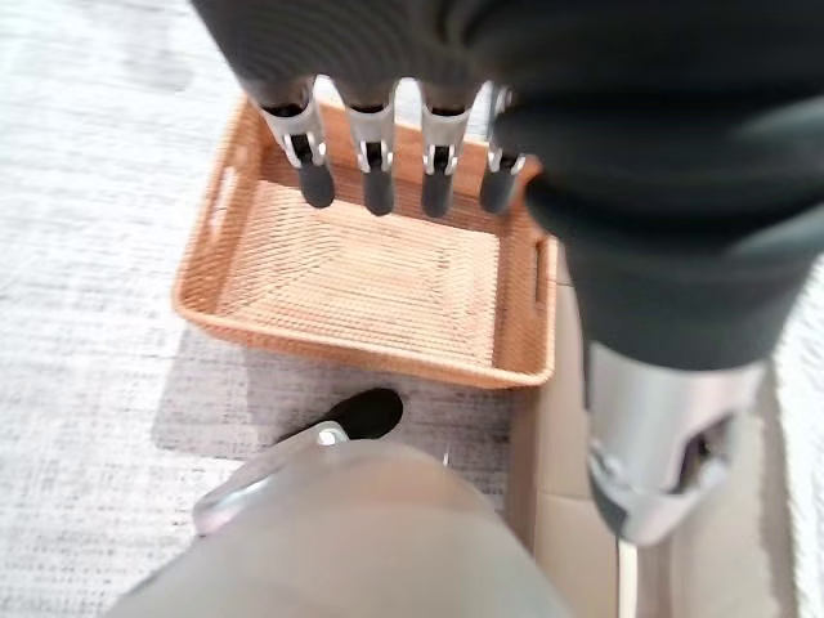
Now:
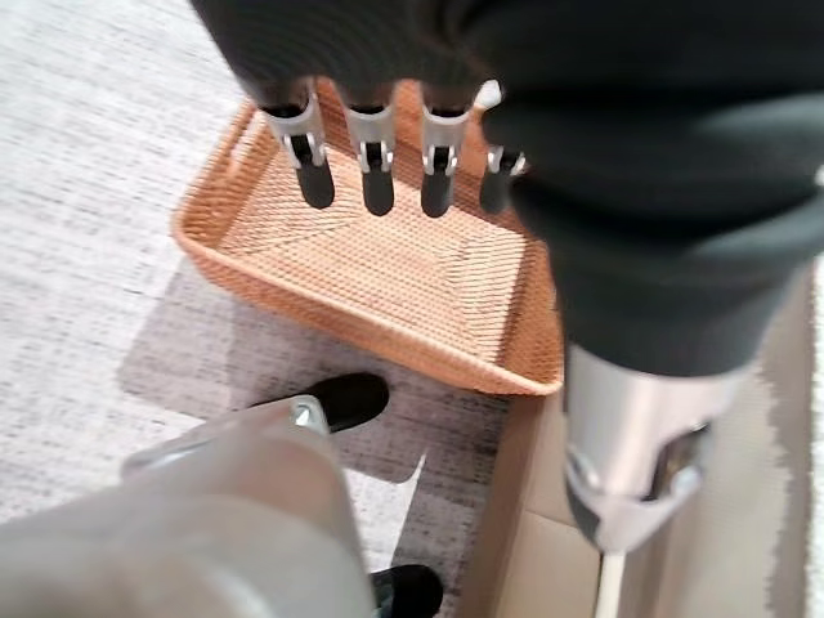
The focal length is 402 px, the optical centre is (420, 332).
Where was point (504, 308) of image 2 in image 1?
[490, 306]
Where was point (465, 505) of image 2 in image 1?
[494, 493]
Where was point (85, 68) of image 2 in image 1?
[59, 156]
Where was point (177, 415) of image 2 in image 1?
[213, 460]
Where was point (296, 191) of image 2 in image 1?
[278, 235]
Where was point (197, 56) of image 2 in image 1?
[159, 124]
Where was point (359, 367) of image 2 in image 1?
[371, 384]
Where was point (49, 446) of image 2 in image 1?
[104, 510]
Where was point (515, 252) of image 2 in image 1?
[491, 252]
